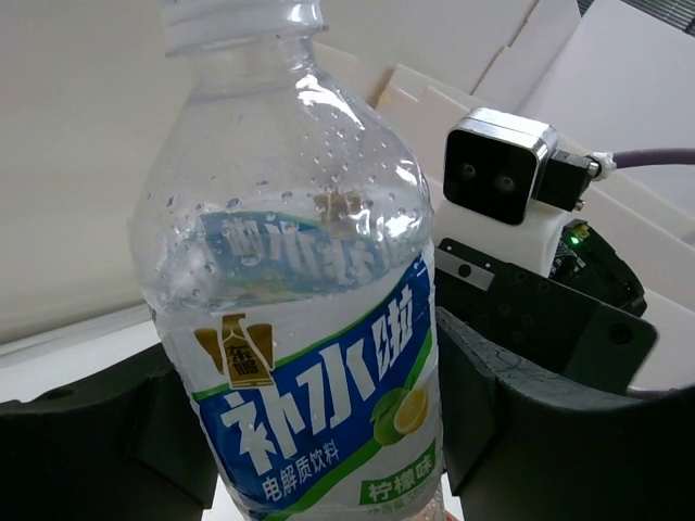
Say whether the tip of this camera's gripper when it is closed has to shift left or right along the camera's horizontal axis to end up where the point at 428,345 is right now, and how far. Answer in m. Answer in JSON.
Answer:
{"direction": "right", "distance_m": 0.023}

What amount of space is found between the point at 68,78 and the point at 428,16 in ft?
2.467

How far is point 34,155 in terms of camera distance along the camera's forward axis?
489 mm

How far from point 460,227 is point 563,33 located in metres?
1.884

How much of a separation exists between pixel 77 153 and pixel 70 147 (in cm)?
1.3

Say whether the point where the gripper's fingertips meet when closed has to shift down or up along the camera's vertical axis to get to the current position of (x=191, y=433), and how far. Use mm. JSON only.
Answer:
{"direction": "down", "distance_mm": 23}

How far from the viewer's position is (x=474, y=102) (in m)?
1.432

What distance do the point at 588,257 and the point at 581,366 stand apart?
0.090 metres

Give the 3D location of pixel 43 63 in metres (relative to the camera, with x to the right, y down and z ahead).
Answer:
(-0.322, -0.213, 0.441)

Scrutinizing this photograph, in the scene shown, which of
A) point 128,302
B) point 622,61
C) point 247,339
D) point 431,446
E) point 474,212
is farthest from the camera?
point 622,61

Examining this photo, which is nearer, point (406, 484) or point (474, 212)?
point (406, 484)

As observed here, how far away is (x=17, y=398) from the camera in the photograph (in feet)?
1.801

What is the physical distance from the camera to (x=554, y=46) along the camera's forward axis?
5.486 feet

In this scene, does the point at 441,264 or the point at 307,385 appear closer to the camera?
the point at 307,385

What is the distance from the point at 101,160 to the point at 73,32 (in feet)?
0.521

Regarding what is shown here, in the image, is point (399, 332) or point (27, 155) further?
point (27, 155)

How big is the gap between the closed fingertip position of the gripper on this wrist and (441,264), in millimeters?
69

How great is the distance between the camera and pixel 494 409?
0.075 m

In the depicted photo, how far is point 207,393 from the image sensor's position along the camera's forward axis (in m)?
0.079

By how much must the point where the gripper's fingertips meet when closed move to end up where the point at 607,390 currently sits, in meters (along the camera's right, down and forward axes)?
(0.100, 0.029, 0.004)

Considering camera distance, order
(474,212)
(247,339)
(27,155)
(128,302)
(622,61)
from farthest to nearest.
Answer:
1. (622,61)
2. (128,302)
3. (27,155)
4. (474,212)
5. (247,339)

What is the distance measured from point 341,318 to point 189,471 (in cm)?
6.0

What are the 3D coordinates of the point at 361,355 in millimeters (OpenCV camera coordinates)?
(2, 17, 80)

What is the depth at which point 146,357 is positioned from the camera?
9.7 centimetres

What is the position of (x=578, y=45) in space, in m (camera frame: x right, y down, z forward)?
(0.922, -0.898, 1.702)

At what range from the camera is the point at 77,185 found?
1.809ft

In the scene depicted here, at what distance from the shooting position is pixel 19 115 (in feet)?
1.487
